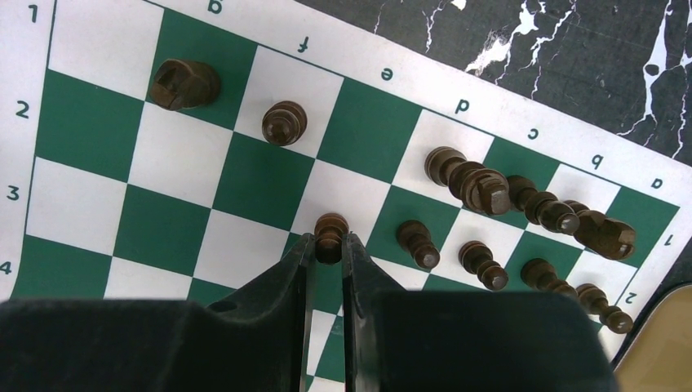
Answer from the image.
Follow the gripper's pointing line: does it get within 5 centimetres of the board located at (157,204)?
no
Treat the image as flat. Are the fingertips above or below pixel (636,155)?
The fingertips appear below pixel (636,155) in the image.
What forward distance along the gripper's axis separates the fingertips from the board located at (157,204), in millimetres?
Something like 18 millimetres.
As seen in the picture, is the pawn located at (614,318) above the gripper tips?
No.
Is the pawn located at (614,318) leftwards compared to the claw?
no
